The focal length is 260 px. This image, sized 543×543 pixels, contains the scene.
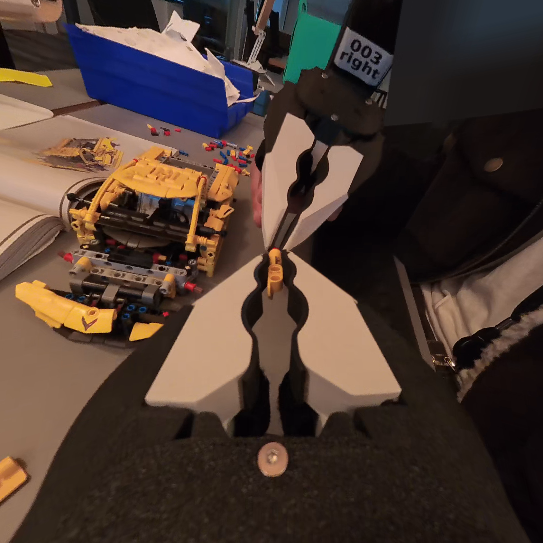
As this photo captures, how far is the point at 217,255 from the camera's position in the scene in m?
0.270

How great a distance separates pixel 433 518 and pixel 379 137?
0.737 feet

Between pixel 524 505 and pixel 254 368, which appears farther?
pixel 524 505

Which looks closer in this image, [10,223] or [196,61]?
[10,223]

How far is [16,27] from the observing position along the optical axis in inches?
135.39

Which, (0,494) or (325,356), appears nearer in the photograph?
(325,356)

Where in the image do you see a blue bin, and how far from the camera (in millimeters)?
(157, 80), 483 millimeters

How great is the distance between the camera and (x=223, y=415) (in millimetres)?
68

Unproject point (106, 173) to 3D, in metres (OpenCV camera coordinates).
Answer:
(-0.202, -0.120, 0.330)

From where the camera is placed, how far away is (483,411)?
20.6cm

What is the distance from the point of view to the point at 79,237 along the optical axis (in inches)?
9.26

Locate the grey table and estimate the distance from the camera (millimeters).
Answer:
[20, 388], 157 millimeters

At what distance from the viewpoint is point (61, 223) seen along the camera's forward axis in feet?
0.806

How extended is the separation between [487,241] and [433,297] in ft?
0.295

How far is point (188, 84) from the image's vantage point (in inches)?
18.72

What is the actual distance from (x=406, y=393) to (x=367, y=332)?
2.2cm

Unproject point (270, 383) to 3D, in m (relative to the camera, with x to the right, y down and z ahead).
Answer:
(0.000, 0.085, 0.193)

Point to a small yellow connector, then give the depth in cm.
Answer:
(274,272), 13.1 cm

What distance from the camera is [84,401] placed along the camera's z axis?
15.9 cm

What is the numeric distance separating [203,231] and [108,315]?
4.04 inches
